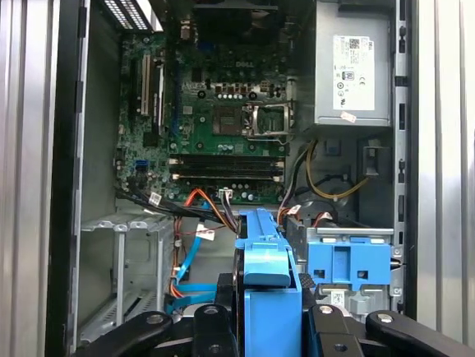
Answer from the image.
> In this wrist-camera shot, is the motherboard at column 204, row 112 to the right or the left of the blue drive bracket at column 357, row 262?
left
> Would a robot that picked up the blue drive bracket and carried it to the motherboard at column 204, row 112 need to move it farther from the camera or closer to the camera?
farther
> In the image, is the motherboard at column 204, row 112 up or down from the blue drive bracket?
up
